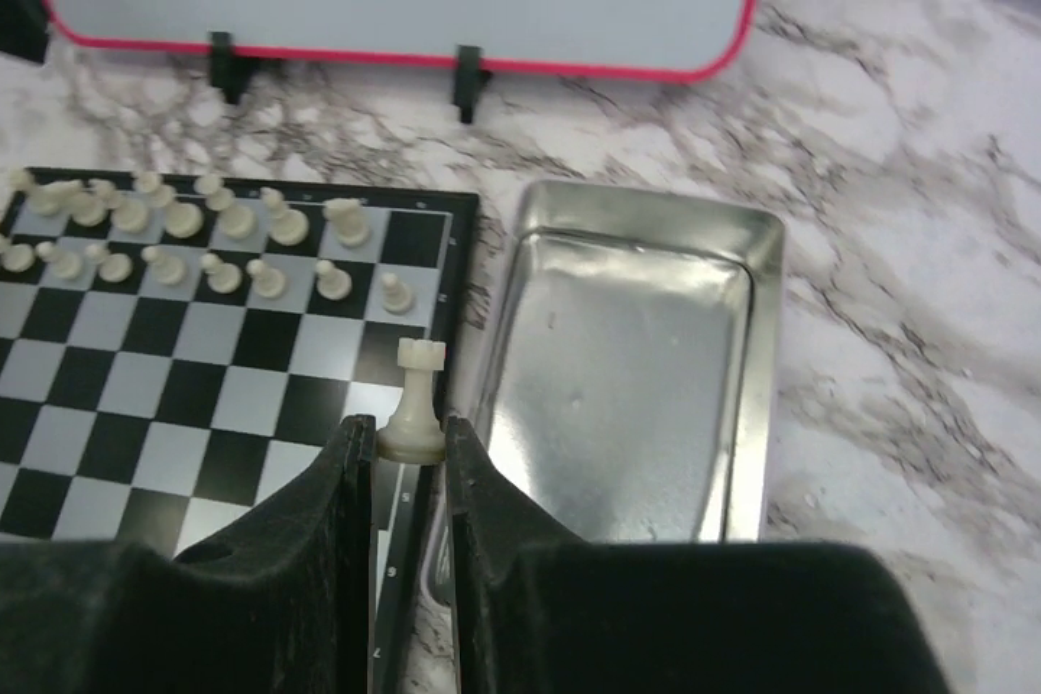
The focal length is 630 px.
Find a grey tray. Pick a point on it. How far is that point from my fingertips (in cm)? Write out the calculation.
Where the fingertips would meet: pixel (413, 430), depth: about 14.9 cm
Grey tray: pixel (622, 415), depth: about 28.9 cm
Forward = object depth - fingertip depth = 28.9 - 14.9 = 14.0 cm
Right of the fingertips: about 9.1 cm
Down from the fingertips: about 1.1 cm
Distance = sqrt(forward^2 + right^2 + down^2) = sqrt(14.0^2 + 9.1^2 + 1.1^2) = 16.7 cm
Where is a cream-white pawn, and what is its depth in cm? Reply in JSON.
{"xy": [221, 271], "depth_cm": 31.9}
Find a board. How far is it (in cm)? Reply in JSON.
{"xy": [136, 401], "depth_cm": 31.1}
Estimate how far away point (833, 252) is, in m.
0.306
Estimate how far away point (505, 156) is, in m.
0.353
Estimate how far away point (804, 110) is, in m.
0.337
